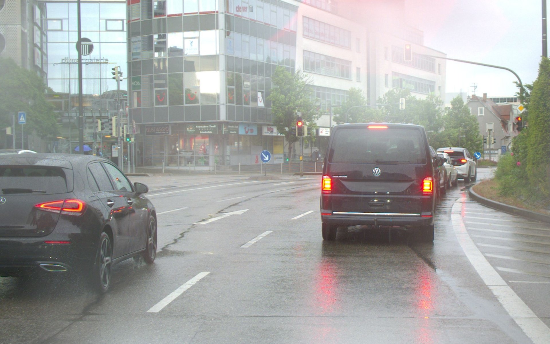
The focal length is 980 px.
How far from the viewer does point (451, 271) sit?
40.8 feet

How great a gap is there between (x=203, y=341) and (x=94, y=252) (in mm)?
2075

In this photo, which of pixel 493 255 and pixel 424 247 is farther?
pixel 424 247

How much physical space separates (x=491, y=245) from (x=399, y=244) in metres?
1.45

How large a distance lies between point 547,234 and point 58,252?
36.6ft

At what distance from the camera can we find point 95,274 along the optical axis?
9.44 m

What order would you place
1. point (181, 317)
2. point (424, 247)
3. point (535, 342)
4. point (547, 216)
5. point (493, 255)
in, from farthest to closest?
1. point (547, 216)
2. point (424, 247)
3. point (493, 255)
4. point (181, 317)
5. point (535, 342)

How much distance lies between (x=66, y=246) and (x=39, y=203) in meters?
0.51

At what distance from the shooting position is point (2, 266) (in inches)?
364

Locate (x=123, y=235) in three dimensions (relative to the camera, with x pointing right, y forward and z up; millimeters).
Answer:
(-1435, 9378, -635)

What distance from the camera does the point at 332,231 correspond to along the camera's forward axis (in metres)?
15.7

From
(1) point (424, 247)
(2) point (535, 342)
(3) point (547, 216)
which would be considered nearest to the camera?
(2) point (535, 342)

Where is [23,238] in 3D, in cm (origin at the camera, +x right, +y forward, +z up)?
(-234, 923, -65)

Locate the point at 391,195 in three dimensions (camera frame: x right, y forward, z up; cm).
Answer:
(185, 1534, -41)

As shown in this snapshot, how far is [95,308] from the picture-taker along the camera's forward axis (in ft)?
30.3

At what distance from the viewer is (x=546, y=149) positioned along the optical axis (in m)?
22.9

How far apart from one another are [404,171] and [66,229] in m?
7.30

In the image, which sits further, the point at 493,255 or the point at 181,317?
the point at 493,255

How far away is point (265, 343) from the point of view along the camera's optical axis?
25.9 ft

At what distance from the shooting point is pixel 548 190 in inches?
927

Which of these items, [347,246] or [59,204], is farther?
[347,246]

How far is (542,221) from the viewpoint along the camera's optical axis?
21254mm

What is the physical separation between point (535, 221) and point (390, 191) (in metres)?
6.89
